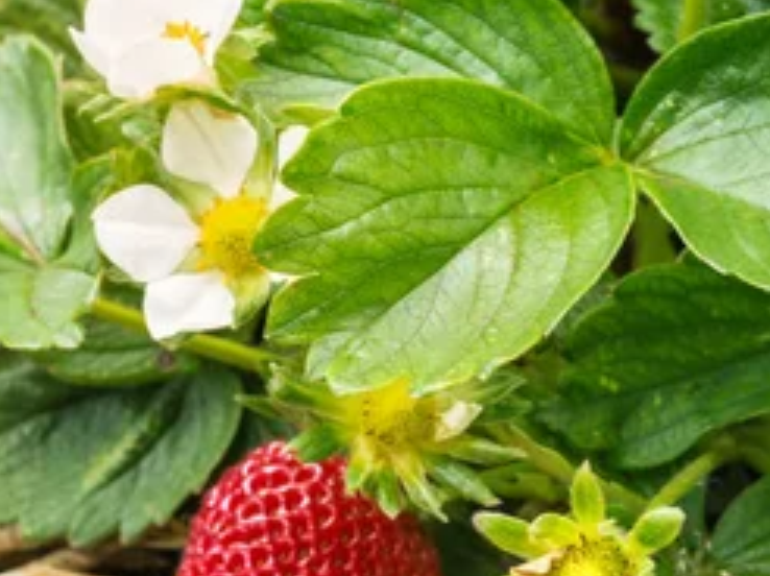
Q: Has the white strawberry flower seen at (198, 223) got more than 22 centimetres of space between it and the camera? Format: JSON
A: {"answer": true}
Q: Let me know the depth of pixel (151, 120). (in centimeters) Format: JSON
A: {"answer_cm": 39.6}
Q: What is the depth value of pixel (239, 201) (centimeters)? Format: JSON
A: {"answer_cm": 39.7}
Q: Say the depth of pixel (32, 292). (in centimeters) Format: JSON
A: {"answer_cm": 42.5}
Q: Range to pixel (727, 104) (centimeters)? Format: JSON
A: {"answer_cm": 39.6}
